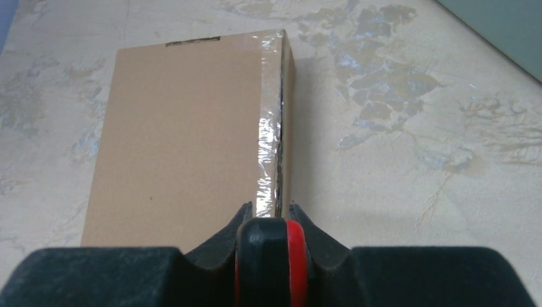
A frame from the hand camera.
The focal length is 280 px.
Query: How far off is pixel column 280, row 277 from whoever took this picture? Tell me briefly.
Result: Maybe 3.0 inches.
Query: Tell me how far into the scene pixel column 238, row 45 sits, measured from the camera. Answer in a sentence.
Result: That's 10.2 inches.
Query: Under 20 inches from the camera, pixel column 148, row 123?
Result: yes
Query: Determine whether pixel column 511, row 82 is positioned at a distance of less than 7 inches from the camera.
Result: no
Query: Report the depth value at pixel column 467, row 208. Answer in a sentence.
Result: I'd say 9.5 inches.
